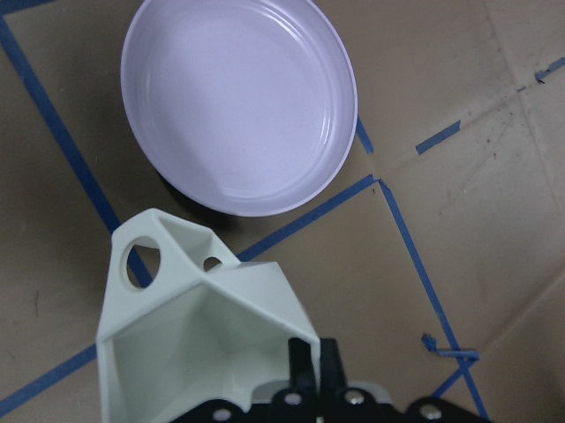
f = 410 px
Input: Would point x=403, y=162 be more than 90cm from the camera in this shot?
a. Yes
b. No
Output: b. No
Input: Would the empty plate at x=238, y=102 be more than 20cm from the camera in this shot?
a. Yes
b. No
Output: a. Yes
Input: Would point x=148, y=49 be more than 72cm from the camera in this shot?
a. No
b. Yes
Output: a. No
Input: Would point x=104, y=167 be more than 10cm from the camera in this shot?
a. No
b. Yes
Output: b. Yes
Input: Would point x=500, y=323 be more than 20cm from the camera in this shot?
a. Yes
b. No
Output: a. Yes
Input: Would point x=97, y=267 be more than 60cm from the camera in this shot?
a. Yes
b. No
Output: b. No
